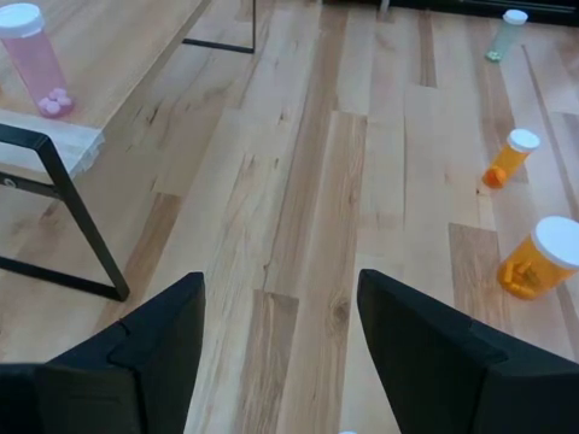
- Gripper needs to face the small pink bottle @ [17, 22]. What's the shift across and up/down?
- Left: 132 millimeters / up: 85 millimeters.
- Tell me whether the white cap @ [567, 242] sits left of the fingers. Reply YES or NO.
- NO.
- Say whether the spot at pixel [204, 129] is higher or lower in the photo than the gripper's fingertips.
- Higher.
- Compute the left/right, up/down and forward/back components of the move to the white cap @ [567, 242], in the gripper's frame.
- Right: 236 millimeters / down: 61 millimeters / forward: 177 millimeters.
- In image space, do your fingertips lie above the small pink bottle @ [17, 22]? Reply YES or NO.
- NO.
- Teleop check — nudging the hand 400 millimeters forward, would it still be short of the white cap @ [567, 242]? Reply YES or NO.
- NO.
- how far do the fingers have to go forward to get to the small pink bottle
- 132 millimeters.
